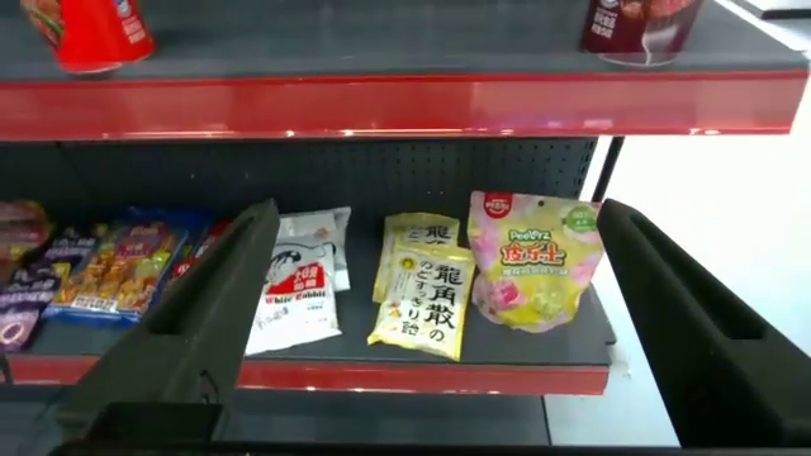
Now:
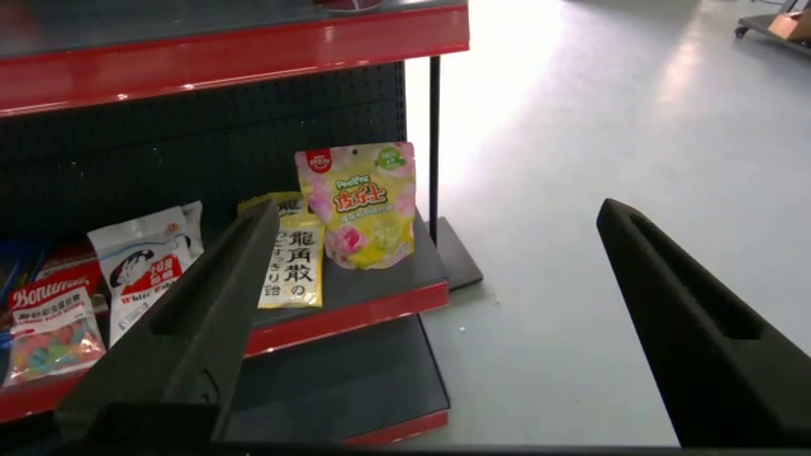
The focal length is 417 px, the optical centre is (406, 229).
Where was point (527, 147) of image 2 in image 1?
[693, 200]
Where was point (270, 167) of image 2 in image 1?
[429, 187]
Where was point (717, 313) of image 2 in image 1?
on the gripper
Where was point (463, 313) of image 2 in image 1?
hidden
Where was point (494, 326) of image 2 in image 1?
[619, 404]
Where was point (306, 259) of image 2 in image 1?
[450, 300]
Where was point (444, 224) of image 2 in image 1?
hidden
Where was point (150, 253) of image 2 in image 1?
[297, 256]
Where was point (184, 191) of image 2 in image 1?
[338, 194]
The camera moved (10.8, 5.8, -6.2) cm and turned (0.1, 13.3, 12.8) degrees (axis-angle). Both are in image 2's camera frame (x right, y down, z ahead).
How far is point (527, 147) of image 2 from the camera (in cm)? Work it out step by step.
In image 1: (693, 200)
Lens distortion: small
With the camera's turn undone = (693, 200) rotated by (-0.1, -13.3, -12.8) degrees = (557, 158)
Shift in x = 557 - 527 = 30 px
Pixels from centre = 557 - 406 = 151 px
Depth = (focal length * move right - pixels from centre * move ahead) / shift = (417 * 10.8 - 151 * (-6.2)) / 30 = (4503.6 - (-936.2)) / 30 = 5439.8 / 30 = 181.3 cm
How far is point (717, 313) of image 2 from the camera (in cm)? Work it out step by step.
In image 1: it moves with the camera, so can't triangulate
Depth ≈ 8.8 cm
